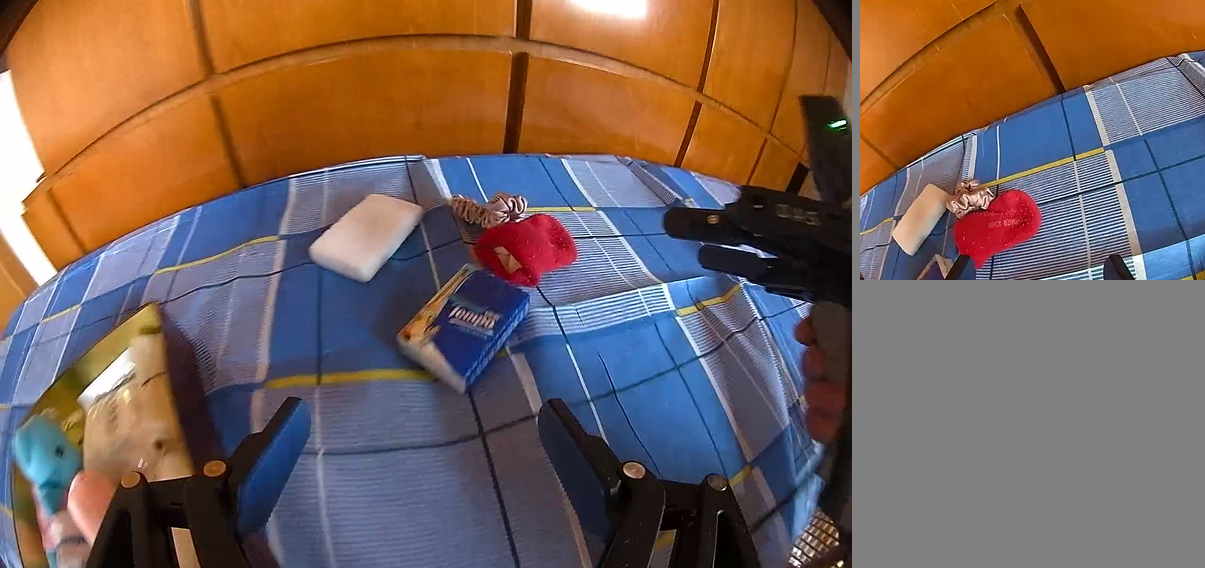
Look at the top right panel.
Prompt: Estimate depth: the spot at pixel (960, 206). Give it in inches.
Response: approx. 9.0 inches

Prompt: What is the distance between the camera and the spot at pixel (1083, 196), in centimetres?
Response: approx. 22.5 centimetres

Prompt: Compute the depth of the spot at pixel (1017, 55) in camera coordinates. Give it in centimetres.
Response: approx. 35.3 centimetres

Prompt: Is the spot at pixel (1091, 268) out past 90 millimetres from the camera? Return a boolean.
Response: true

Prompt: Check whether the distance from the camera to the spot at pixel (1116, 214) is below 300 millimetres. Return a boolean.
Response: true

